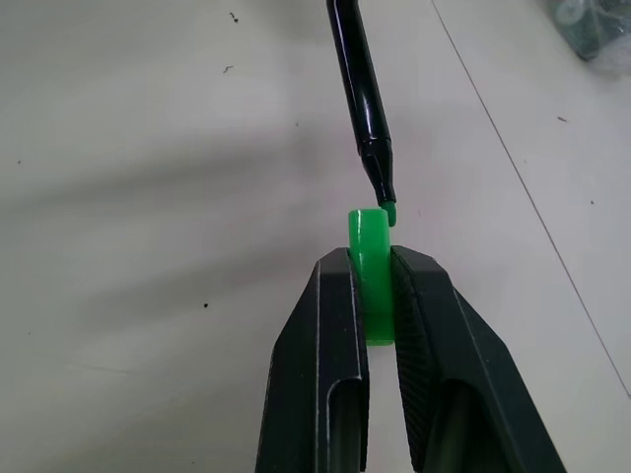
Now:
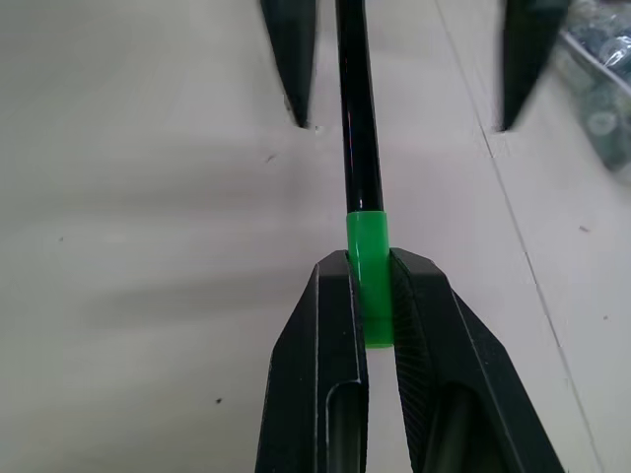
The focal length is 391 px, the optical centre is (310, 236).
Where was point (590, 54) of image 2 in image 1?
out of view
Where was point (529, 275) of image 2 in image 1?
[510, 170]
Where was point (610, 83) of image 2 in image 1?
out of view
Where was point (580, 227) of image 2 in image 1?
[557, 117]
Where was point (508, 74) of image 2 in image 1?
moved
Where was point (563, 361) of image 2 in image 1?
[552, 248]
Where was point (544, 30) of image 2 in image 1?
moved
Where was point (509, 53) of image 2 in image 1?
moved
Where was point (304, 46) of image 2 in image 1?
moved
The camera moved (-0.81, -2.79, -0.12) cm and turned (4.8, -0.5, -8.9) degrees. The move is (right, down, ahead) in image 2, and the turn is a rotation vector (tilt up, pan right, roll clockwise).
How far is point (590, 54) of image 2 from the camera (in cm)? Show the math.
Match in image 1: out of view, so can't triangulate
Depth ≈ 32.9 cm
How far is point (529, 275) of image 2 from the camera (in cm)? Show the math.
Match in image 1: (510, 170)
Lens distortion: small
Corrected for the turn = (510, 170) rotated by (-4.8, 0.5, 8.9) degrees = (518, 235)
Disparity in y = 235 - 275 = -40 px
Pixels from centre = 235 - 236 = -1 px
Depth = (focal length × move down - pixels from centre × move ahead) / disparity = (391 × (-2.79) - (-1) × (-0.12)) / (-40) = (-1090.89 - 0.12) / (-40) = -1091.01 / (-40) = 27.3 cm
